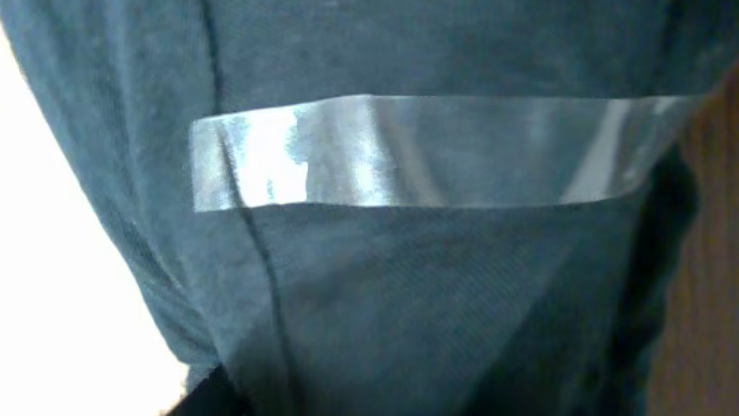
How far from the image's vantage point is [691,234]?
0.302 feet

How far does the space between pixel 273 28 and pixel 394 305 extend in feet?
0.182

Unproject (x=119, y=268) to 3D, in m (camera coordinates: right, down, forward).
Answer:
(-0.061, 0.015, 0.107)

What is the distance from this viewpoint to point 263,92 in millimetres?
85

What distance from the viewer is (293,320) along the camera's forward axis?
0.075m

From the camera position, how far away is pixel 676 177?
0.285 ft

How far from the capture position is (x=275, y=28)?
0.082m

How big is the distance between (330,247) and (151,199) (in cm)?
4.1

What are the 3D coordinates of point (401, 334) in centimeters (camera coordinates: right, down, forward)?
(0.5, 2.0, 7.2)

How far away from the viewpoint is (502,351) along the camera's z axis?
0.071 meters

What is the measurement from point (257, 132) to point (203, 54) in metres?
0.019

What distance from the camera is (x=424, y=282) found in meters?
0.075

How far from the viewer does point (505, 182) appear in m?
0.080

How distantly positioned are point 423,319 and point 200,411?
3.6 cm

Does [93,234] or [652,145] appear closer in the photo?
[652,145]

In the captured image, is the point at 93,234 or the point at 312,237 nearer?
the point at 312,237

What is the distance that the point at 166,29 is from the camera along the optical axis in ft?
0.278

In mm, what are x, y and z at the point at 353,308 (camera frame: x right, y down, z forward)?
(-3, 17, 74)

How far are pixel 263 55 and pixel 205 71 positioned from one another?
1.2cm
